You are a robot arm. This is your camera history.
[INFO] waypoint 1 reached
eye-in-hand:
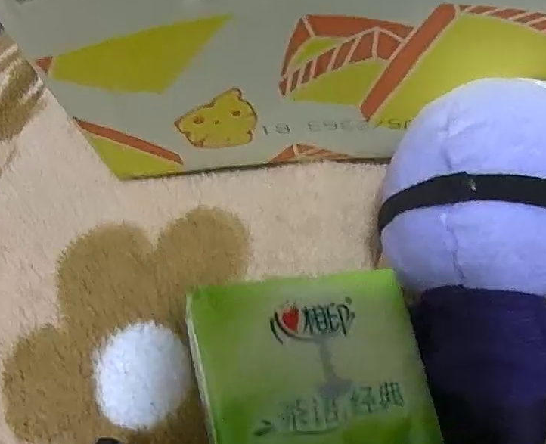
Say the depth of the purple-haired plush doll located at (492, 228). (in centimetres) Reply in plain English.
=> The depth is 9.4 centimetres.
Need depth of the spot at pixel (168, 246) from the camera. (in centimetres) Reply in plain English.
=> That's 16.2 centimetres.
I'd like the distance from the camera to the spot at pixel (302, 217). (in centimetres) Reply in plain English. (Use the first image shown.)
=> About 15.9 centimetres.
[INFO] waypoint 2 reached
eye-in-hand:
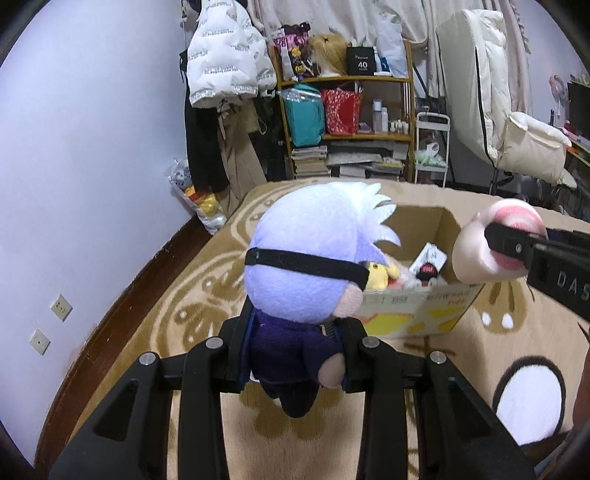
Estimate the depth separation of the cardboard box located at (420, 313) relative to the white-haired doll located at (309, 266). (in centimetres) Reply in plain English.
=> The cardboard box located at (420, 313) is 13.4 centimetres farther back.
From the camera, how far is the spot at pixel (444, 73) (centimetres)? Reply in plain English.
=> Its depth is about 74.8 centimetres.
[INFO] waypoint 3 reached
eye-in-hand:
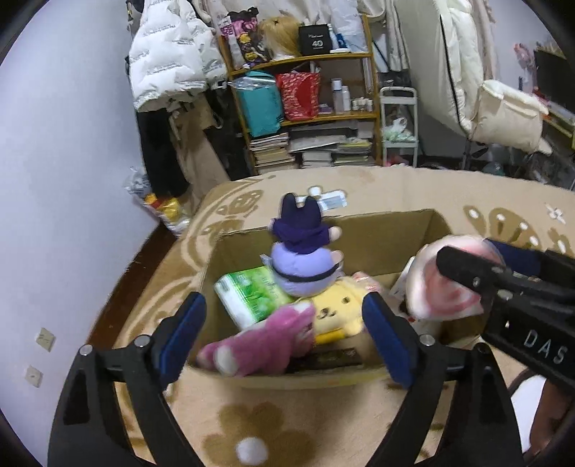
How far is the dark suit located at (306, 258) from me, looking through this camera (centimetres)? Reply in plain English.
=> Depth: 19.6 centimetres.
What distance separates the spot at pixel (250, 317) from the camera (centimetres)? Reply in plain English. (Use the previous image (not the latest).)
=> 8.9 centimetres from the camera.
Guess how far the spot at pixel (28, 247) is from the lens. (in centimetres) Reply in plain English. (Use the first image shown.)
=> Close to 17.3 centimetres.
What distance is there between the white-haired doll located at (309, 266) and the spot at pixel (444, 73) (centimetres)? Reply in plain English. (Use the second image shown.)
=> About 138.3 centimetres apart.
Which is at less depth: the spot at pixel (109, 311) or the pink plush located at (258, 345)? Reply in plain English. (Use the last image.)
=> The pink plush located at (258, 345), it seems.
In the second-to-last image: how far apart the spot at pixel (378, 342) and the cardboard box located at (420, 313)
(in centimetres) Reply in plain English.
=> roughly 17.9 centimetres
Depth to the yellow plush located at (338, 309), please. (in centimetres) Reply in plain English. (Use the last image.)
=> 20.9 centimetres.
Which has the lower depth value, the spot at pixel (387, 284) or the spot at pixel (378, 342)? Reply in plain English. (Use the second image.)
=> The spot at pixel (378, 342), I think.
